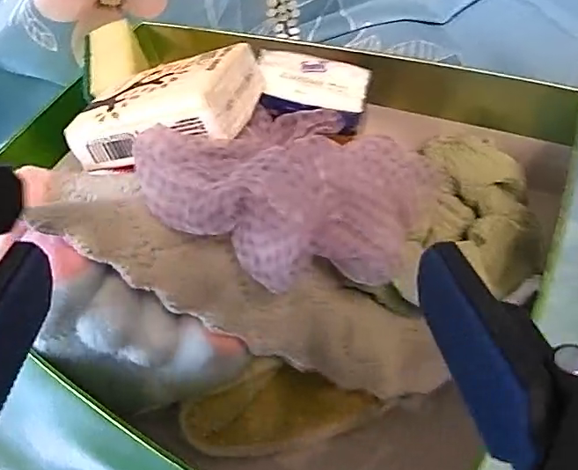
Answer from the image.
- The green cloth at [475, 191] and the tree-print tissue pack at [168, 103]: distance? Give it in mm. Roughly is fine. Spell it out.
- one hundred thirty-seven millimetres
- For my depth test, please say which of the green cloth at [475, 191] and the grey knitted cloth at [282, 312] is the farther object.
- the green cloth
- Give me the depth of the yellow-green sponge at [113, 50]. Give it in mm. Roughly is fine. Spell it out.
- two hundred sixty-one millimetres
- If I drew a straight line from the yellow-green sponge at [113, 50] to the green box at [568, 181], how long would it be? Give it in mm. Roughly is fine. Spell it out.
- two hundred twenty-six millimetres
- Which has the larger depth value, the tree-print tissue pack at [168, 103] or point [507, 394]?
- the tree-print tissue pack at [168, 103]
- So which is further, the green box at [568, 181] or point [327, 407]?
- point [327, 407]
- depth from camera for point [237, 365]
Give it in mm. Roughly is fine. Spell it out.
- one hundred eighty-nine millimetres
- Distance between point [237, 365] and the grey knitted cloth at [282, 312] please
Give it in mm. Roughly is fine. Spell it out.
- twenty-five millimetres
